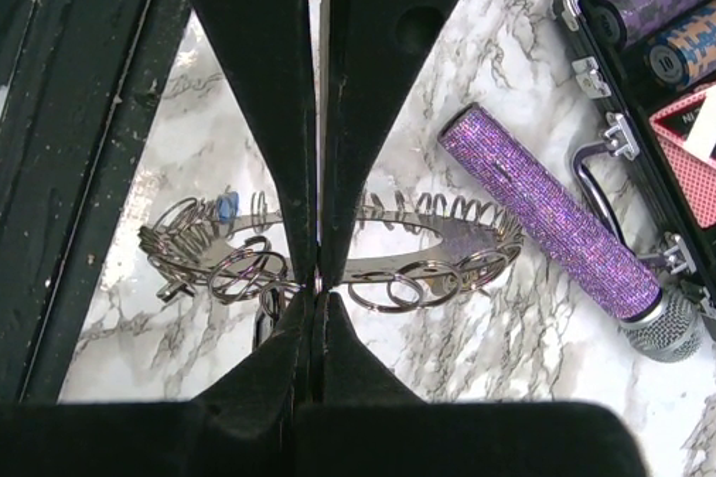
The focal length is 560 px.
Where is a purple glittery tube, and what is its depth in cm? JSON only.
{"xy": [572, 237], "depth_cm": 36.9}
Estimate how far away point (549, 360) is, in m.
0.426
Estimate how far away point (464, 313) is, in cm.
41.3
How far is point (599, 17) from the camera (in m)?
0.354
